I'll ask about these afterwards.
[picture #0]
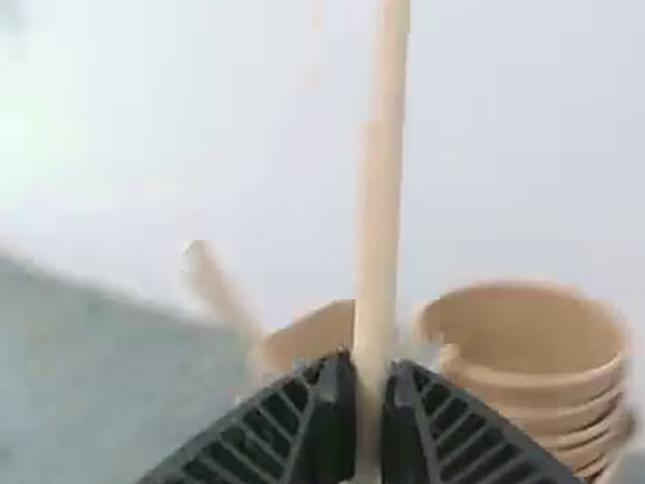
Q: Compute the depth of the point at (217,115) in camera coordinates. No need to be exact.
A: roughly 0.62 m
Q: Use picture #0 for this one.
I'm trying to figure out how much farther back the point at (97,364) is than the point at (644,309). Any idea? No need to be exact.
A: roughly 0.10 m
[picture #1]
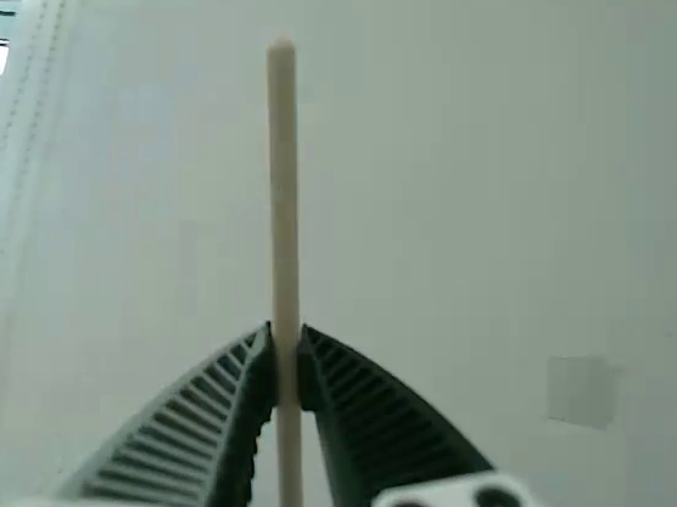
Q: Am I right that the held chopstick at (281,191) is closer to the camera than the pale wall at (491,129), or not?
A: yes
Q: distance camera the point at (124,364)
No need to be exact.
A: roughly 0.44 m
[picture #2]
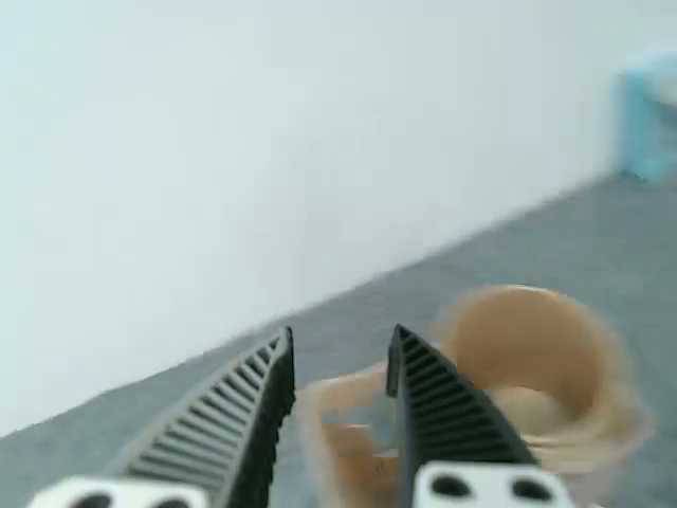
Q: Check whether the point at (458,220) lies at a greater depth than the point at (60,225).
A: yes
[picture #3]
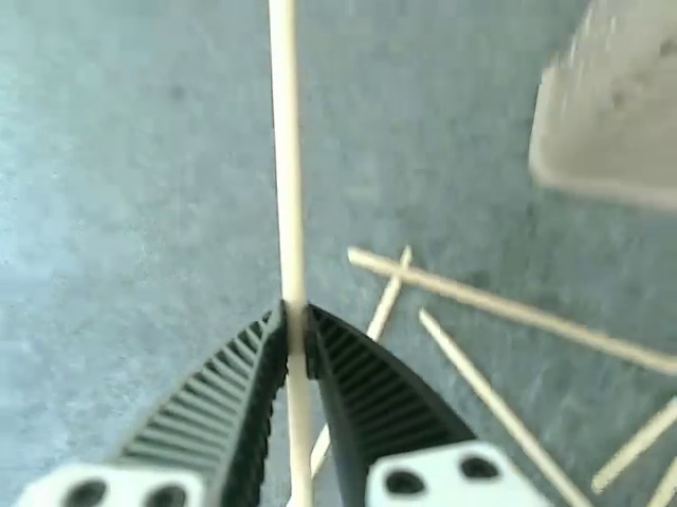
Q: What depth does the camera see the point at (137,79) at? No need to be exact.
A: roughly 0.26 m
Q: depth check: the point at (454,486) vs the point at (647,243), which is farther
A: the point at (647,243)
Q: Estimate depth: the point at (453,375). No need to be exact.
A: roughly 0.24 m
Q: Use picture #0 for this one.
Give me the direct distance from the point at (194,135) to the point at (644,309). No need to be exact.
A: roughly 0.34 m
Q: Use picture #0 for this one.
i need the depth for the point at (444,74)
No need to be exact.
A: roughly 0.52 m
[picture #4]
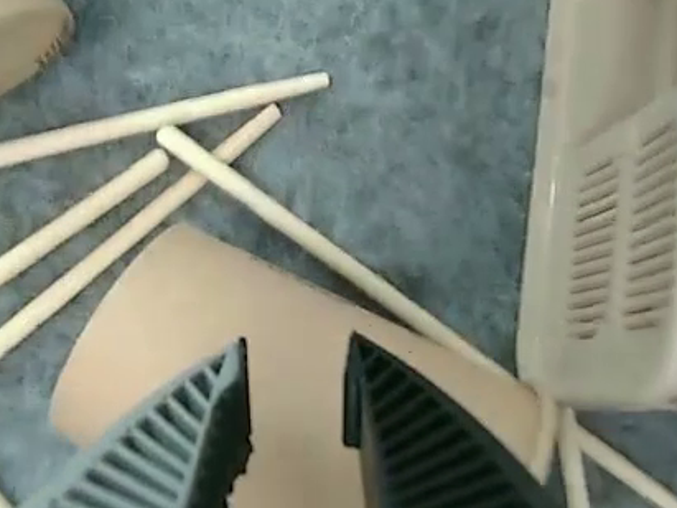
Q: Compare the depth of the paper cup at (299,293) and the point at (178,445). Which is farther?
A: the paper cup at (299,293)
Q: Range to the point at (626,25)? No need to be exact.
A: roughly 0.20 m
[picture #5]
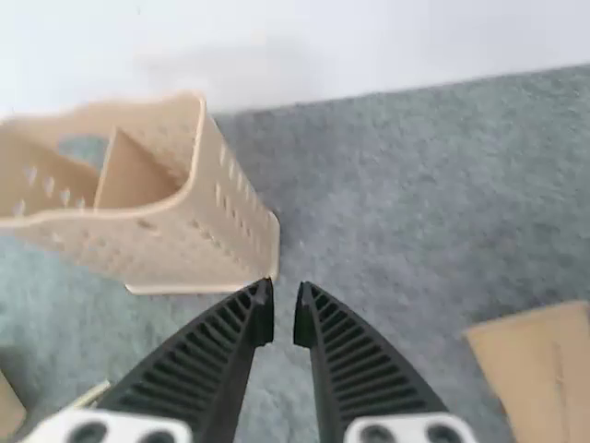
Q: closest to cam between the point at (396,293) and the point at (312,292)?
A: the point at (312,292)
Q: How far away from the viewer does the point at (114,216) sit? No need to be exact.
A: roughly 0.22 m
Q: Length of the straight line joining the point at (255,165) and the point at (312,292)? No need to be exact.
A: roughly 0.29 m
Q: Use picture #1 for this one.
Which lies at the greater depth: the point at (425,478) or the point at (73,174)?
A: the point at (73,174)
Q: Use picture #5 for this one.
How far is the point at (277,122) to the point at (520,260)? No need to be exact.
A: roughly 0.25 m
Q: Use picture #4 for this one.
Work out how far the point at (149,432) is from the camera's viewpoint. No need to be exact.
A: roughly 0.11 m
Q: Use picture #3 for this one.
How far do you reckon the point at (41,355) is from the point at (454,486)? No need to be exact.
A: roughly 0.25 m
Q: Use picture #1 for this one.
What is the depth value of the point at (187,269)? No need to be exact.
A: roughly 0.45 m
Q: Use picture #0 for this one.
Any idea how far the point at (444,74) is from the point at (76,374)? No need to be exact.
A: roughly 0.32 m
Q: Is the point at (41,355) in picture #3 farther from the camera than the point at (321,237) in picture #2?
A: no
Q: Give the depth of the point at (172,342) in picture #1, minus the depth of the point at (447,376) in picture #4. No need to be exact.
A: 0.28 m
